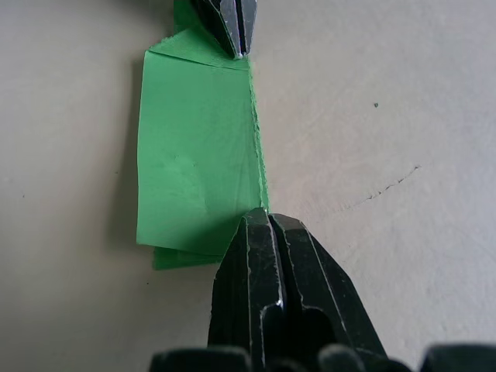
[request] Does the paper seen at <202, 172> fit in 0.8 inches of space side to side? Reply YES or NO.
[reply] NO
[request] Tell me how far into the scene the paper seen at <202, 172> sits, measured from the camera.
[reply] roughly 0.109 meters
